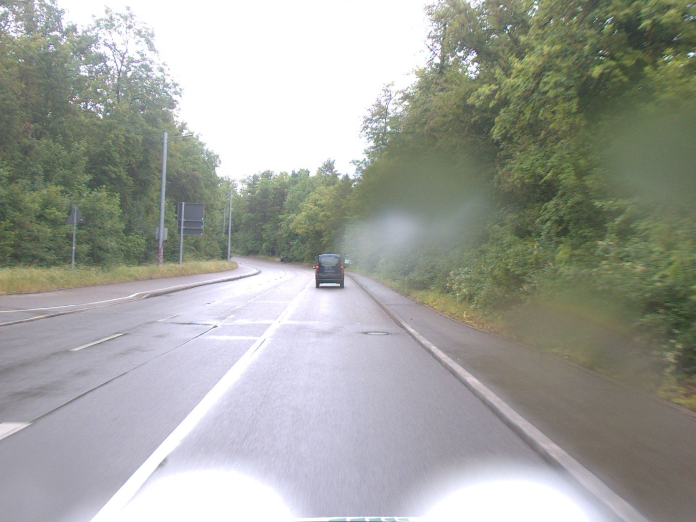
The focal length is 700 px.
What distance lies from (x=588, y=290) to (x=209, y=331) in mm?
8290

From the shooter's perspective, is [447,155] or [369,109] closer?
[447,155]

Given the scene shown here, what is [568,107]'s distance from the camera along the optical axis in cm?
1526

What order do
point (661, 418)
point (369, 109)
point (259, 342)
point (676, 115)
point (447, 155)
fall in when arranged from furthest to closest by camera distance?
point (369, 109)
point (447, 155)
point (259, 342)
point (676, 115)
point (661, 418)

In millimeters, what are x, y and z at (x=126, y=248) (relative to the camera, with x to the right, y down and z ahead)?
(-13252, -714, 42036)

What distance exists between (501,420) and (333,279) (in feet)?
105

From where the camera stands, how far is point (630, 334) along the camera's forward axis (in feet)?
32.5

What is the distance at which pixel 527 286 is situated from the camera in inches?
579

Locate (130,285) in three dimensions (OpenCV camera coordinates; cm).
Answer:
(-1038, 111, 3349)

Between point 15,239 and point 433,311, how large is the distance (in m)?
17.0

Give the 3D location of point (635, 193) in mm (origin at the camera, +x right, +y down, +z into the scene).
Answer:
(5244, -1167, 12804)

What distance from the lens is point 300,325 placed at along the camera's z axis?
17491 mm

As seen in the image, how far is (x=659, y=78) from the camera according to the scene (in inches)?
487

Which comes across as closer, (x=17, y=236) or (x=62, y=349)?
(x=62, y=349)

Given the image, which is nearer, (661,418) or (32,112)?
(661,418)

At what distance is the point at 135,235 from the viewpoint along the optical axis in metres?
44.1

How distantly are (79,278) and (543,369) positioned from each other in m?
24.3

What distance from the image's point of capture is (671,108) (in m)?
12.1

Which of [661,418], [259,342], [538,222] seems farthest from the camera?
[538,222]

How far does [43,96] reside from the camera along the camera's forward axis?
43.9 meters

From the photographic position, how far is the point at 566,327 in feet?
39.6

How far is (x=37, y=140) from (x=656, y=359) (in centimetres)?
3981

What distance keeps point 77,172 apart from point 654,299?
113 ft
